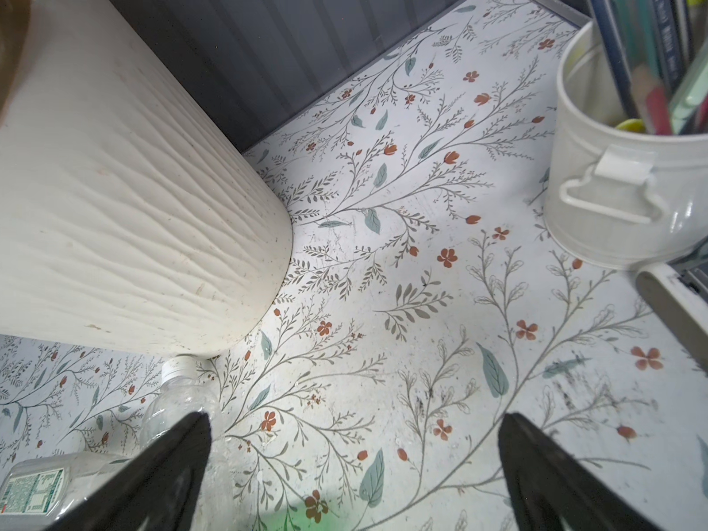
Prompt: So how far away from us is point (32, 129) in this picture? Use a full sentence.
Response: The distance between the lens and point (32, 129) is 0.148 m.

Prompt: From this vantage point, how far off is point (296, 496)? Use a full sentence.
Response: Along the camera's viewing axis, point (296, 496) is 0.233 m out.

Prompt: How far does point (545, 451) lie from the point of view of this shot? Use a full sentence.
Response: From the viewpoint of this photo, point (545, 451) is 0.075 m away.

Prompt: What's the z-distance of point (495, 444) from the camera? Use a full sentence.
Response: By my estimate, point (495, 444) is 0.192 m from the camera.

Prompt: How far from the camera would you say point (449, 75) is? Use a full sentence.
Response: Seen from the camera, point (449, 75) lies at a depth of 0.347 m.

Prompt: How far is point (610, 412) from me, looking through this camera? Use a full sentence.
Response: The depth of point (610, 412) is 0.174 m.

